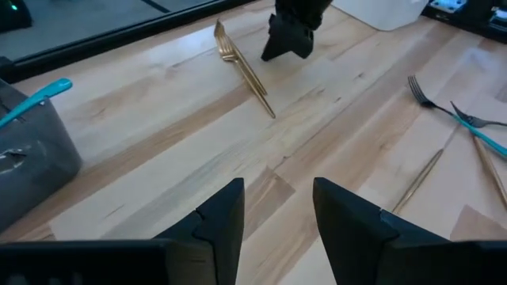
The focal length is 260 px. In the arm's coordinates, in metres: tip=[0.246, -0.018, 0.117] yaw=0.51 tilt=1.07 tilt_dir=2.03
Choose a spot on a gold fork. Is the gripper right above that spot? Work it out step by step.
Gold fork: at (226, 50)
Going straight down, the gripper lands at: (254, 274)
Error right in the image ≈ -0.048 m
Error up in the image ≈ 0.340 m
Image right, in the arm's axes = (cos(yaw), sin(yaw)) = (cos(0.51), sin(0.51)) = (0.873, 0.488)
Image up, in the arm's axes = (-sin(yaw), cos(yaw)) = (-0.488, 0.873)
Move = error right × image right + error up × image up = -0.048 × (0.873, 0.488) + 0.340 × (-0.488, 0.873) = (-0.208, 0.273) m
Goal = tip + move = (0.246, -0.018) + (-0.208, 0.273) = (0.038, 0.255) m
Length of the move = √((-0.208)² + 0.273²) = 0.343 m
Lined up (within 0.02 m)? 0.343 ≥ 0.02, so no
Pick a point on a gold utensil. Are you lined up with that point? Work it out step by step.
Gold utensil: at (417, 181)
Going straight down, the gripper lands at: (254, 274)
Error right in the image ≈ 0.179 m
Error up in the image ≈ 0.096 m
Image right, in the arm's axes = (cos(yaw), sin(yaw)) = (cos(0.51), sin(0.51)) = (0.873, 0.488)
Image up, in the arm's axes = (-sin(yaw), cos(yaw)) = (-0.488, 0.873)
Move = error right × image right + error up × image up = 0.179 × (0.873, 0.488) + 0.096 × (-0.488, 0.873) = (0.109, 0.171) m
Goal = tip + move = (0.246, -0.018) + (0.109, 0.171) = (0.355, 0.153) m
Length of the move = √(0.109² + 0.171²) = 0.203 m
Lined up (within 0.02 m)? 0.203 ≥ 0.02, so no
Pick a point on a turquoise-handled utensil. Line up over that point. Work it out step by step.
Turquoise-handled utensil: at (62, 84)
Going straight down, the gripper lands at: (254, 274)
Error right in the image ≈ -0.178 m
Error up in the image ≈ 0.132 m
Image right, in the arm's axes = (cos(yaw), sin(yaw)) = (cos(0.51), sin(0.51)) = (0.873, 0.488)
Image up, in the arm's axes = (-sin(yaw), cos(yaw)) = (-0.488, 0.873)
Move = error right × image right + error up × image up = -0.178 × (0.873, 0.488) + 0.132 × (-0.488, 0.873) = (-0.220, 0.028) m
Goal = tip + move = (0.246, -0.018) + (-0.220, 0.028) = (0.026, 0.010) m
Length of the move = √((-0.220)² + 0.028²) = 0.222 m
Already lined up (within 0.02 m)? 0.222 ≥ 0.02, so no
